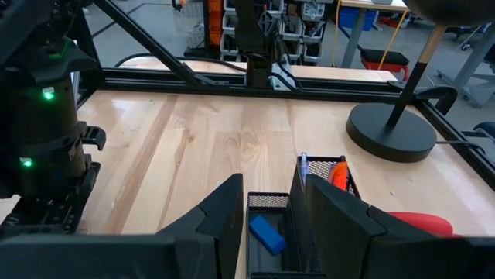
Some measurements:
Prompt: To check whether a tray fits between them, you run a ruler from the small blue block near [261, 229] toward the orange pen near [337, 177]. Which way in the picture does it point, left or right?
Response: Right.

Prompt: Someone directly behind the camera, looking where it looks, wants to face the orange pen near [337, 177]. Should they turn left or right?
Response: Right.

